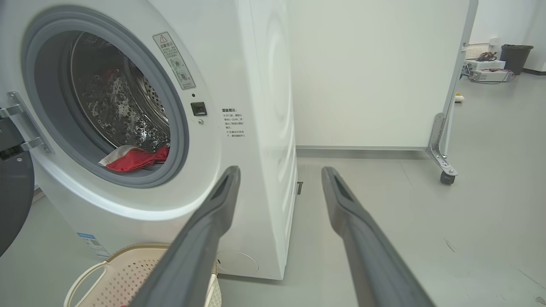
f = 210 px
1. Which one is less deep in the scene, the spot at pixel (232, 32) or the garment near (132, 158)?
the spot at pixel (232, 32)
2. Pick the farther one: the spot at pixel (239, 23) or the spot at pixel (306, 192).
the spot at pixel (306, 192)
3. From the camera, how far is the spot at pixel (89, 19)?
~29 cm
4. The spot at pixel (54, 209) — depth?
~94 cm
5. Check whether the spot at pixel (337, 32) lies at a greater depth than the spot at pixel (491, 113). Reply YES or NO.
NO
